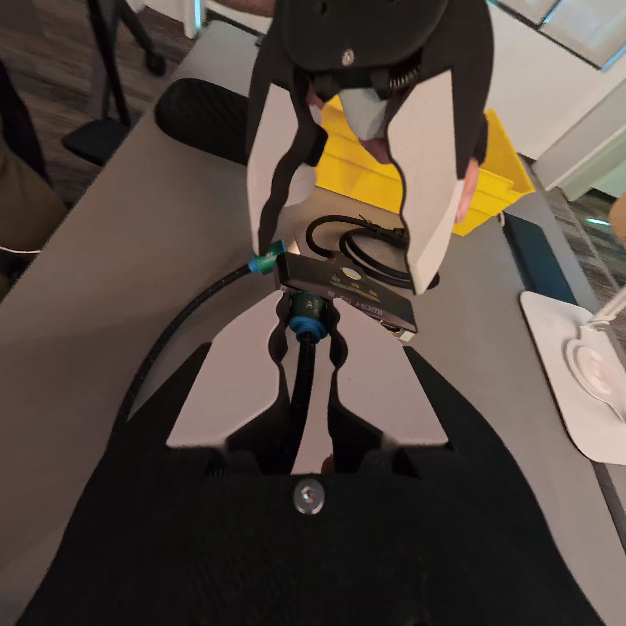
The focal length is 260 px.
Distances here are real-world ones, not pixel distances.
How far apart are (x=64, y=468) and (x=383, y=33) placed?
28.7 centimetres

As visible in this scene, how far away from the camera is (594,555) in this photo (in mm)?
248

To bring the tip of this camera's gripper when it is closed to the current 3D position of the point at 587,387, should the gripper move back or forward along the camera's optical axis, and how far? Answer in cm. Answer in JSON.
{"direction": "forward", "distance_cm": 19.4}

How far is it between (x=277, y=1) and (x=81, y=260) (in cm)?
23.1

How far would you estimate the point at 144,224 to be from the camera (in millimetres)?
257

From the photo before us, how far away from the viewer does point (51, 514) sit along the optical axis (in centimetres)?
15.5

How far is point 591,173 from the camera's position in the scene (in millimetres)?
2577

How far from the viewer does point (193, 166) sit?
312 millimetres

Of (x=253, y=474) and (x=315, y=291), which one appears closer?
(x=253, y=474)

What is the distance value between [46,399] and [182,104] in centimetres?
35.1

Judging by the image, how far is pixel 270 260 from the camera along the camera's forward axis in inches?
7.42

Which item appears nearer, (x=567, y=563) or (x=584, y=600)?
(x=584, y=600)

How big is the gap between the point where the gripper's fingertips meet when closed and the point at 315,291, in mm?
6

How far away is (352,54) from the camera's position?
11.3 cm

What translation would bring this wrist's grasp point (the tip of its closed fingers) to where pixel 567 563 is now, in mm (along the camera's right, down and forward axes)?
(230, 232, 91)

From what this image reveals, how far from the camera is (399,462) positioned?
6.3 centimetres

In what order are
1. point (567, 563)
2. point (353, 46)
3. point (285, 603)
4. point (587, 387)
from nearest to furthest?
1. point (285, 603)
2. point (353, 46)
3. point (567, 563)
4. point (587, 387)

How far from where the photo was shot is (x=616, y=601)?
0.770 feet

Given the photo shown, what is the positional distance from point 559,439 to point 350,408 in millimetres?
371

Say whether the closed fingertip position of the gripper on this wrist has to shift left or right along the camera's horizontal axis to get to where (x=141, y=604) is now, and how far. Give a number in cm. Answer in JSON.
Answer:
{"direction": "left", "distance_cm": 2.4}

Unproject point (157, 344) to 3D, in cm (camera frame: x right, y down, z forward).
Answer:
(-12.3, 2.5, 20.8)

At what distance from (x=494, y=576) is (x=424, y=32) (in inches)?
6.33

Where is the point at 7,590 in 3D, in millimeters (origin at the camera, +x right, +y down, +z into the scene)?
(-161, 146, 138)

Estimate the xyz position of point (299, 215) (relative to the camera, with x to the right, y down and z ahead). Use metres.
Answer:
(-0.017, -0.123, 0.329)

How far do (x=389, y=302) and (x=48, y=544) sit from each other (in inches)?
9.54

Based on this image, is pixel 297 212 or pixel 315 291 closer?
pixel 315 291

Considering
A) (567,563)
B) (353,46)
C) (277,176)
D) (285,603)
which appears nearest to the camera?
(285,603)
